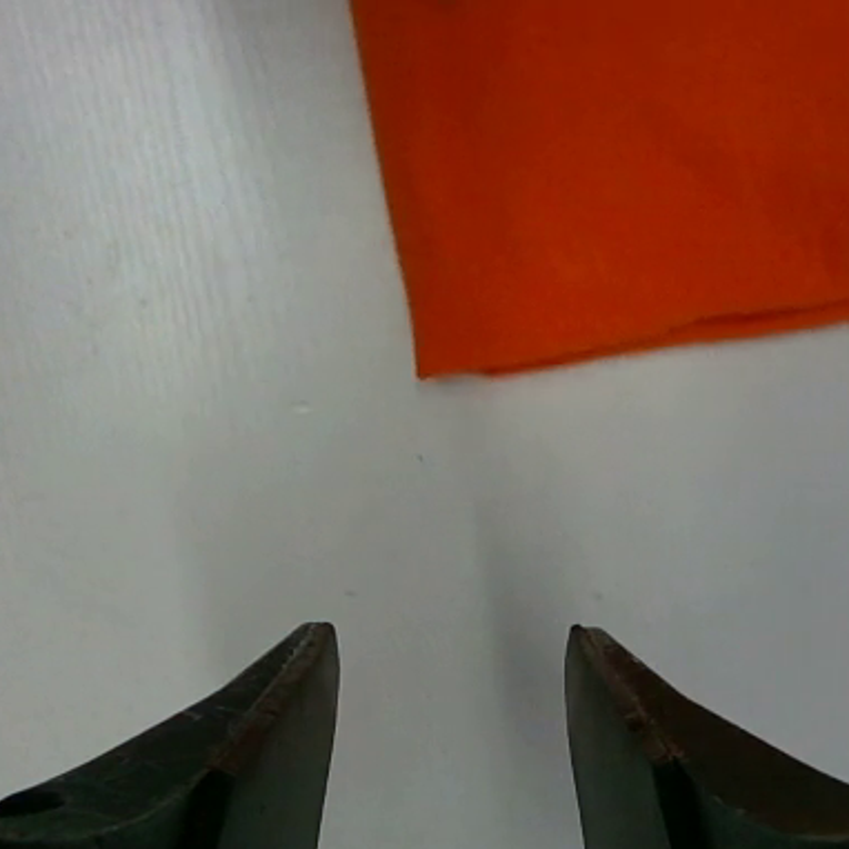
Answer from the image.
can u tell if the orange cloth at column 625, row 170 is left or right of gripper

Confirmed: right.

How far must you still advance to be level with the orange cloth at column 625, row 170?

Close to 12.6 centimeters.

